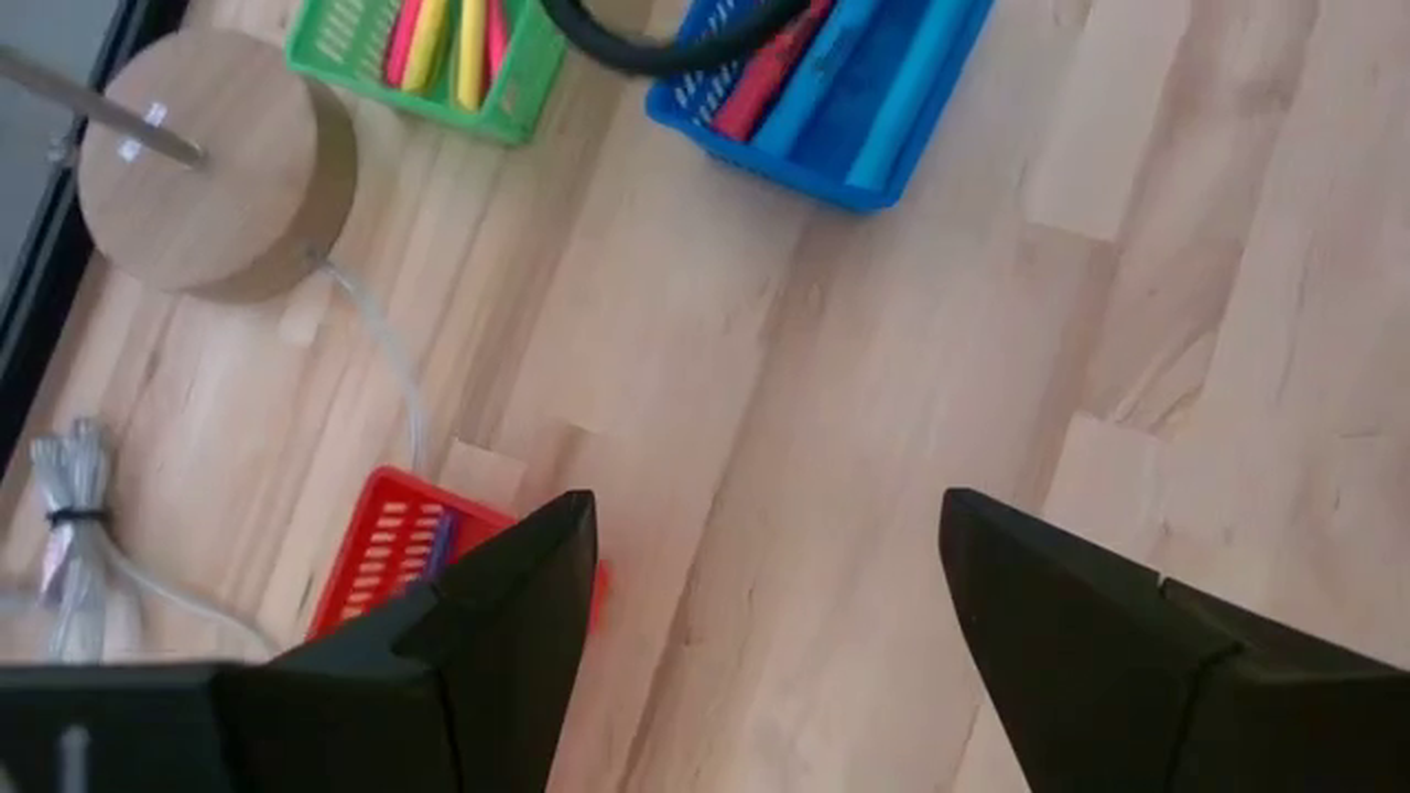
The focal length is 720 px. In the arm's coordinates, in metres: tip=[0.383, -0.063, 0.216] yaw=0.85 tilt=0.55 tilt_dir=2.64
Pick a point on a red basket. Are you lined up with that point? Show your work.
Red basket: pixel (399, 553)
Spot straight below the gripper: (801, 534)
Gap right in the image: about -0.183 m
Gap up in the image: about -0.009 m
Image right, in the arm's axes = (cos(yaw), sin(yaw)) = (cos(0.85), sin(0.85)) = (0.660, 0.751)
Image up, in the arm's axes = (-sin(yaw), cos(yaw)) = (-0.751, 0.660)
Move = gap right * image right + gap up * image up = -0.183 * (0.660, 0.751) + (-0.009) * (-0.751, 0.660) = (-0.114, -0.143) m
Target = tip + move = (0.383, -0.063) + (-0.114, -0.143) = (0.269, -0.206) m
Length of the move = sqrt((-0.114)^2 + (-0.143)^2) = 0.183 m
Lined up (within 0.02 m)? 0.183 >= 0.02, so no
